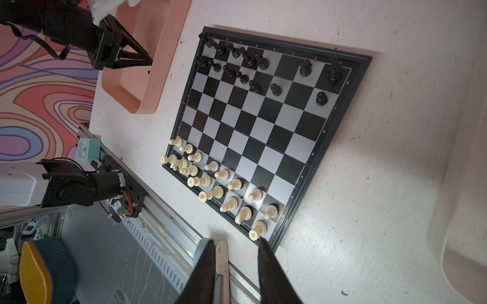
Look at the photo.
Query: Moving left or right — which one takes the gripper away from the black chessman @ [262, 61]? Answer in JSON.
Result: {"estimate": "left"}
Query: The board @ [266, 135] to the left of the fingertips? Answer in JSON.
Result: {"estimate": false}
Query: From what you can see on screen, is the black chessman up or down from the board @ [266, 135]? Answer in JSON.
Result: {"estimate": "up"}
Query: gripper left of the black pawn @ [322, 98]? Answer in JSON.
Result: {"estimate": true}
